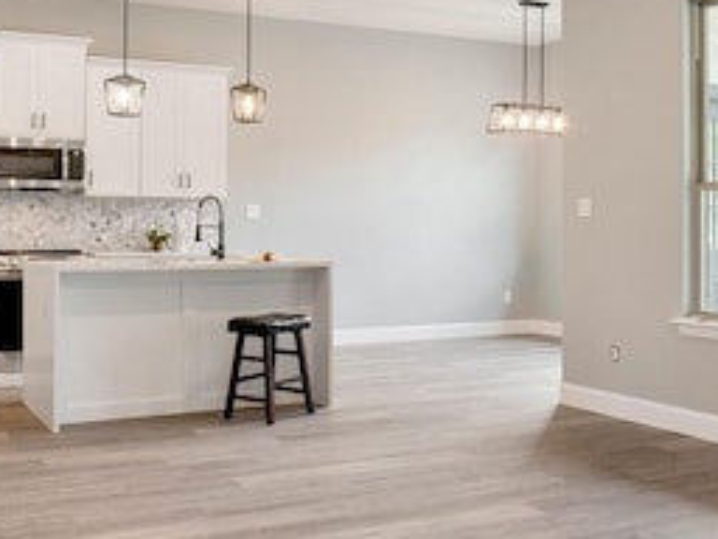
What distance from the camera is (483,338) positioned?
971 cm

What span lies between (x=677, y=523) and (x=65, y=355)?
334 cm

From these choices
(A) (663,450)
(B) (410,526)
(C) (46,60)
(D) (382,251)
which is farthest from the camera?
(D) (382,251)

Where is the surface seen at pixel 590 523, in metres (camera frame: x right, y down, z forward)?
(0.88, 0.97, 3.70)

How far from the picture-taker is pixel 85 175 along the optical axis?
767cm

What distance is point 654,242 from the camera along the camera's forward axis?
555 centimetres

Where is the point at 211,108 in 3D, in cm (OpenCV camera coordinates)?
(-126, -138, 822)

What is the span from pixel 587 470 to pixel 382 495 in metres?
1.05

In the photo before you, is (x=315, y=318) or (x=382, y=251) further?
(x=382, y=251)

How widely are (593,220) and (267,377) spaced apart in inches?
87.9

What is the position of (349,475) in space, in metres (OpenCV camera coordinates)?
(-0.05, 0.94, 4.39)

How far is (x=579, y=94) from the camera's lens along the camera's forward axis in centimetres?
607

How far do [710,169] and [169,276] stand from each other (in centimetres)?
313

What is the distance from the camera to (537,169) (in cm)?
1032

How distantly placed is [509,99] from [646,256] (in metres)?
4.68

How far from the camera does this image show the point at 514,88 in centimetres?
1001

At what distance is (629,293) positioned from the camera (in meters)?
5.72

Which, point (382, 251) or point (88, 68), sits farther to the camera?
point (382, 251)

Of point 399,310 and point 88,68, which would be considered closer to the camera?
point 88,68

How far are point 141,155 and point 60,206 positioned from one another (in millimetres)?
814

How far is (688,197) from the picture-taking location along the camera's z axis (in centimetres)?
537

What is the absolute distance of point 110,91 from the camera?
5.82 metres

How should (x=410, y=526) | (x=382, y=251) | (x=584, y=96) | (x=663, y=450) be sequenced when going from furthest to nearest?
(x=382, y=251), (x=584, y=96), (x=663, y=450), (x=410, y=526)
